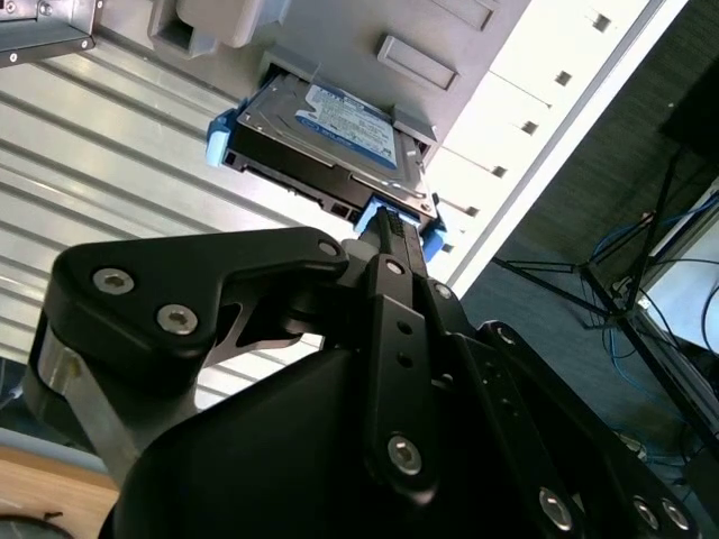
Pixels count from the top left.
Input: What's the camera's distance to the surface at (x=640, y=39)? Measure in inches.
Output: 12.0 in
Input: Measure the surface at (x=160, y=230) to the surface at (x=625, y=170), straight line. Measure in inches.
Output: 47.8 in
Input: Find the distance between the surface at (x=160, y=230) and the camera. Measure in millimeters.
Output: 395 mm
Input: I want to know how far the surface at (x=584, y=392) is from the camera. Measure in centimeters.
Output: 163.1 cm
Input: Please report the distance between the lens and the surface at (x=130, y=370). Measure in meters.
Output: 0.070 m
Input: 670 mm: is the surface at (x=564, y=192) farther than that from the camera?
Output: yes
